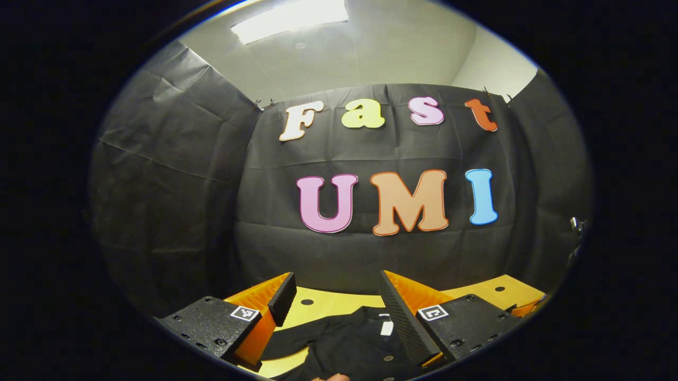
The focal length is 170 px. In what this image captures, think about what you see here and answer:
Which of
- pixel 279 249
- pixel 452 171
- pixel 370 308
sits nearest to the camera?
pixel 370 308

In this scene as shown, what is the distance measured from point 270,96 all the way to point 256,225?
2.19m

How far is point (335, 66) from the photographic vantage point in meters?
1.45

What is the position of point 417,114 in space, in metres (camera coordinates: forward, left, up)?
(0.690, -0.396, 0.440)

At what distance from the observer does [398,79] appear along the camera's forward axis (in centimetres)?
156.3

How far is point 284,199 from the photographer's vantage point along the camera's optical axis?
80.9cm

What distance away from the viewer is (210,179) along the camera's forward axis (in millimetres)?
648

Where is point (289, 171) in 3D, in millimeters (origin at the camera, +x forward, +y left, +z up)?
(837, 254, 122)

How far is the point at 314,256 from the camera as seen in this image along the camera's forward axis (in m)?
0.69

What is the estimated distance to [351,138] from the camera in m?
0.77

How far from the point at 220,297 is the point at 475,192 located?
4.541 ft

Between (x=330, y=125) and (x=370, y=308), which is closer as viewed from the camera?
(x=370, y=308)

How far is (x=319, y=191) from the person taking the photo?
76.3 cm

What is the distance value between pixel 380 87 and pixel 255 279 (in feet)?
4.78

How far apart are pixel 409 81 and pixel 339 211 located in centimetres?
209.3

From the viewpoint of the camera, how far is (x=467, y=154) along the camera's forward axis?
579 millimetres

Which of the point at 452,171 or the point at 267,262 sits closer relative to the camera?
the point at 452,171
